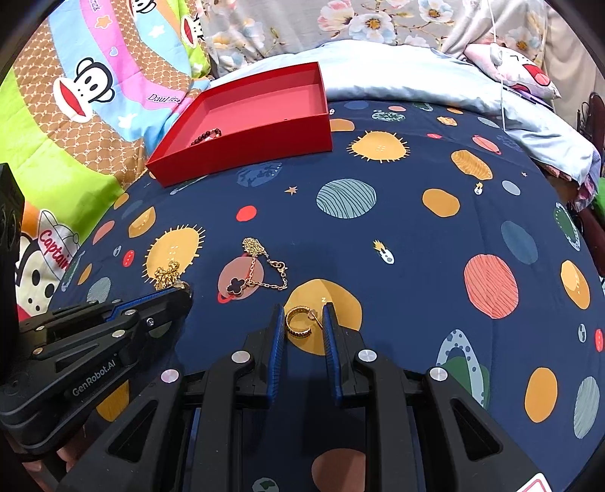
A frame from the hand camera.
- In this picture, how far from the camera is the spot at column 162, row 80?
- About 48.5 centimeters
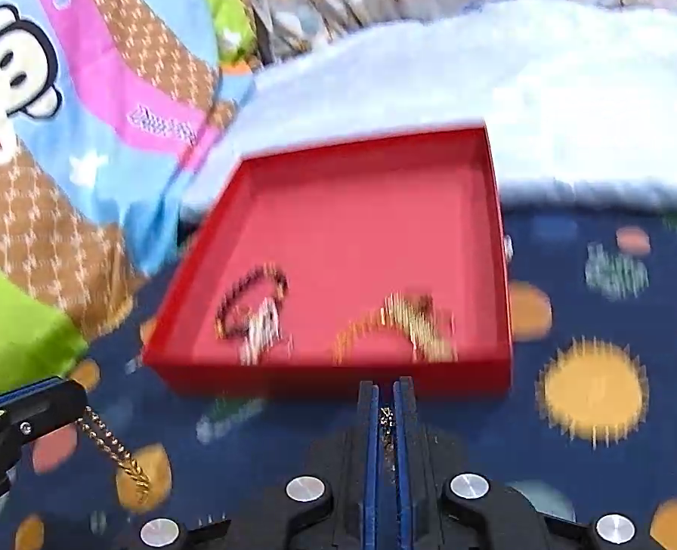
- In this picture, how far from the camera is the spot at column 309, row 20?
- About 113.6 centimeters
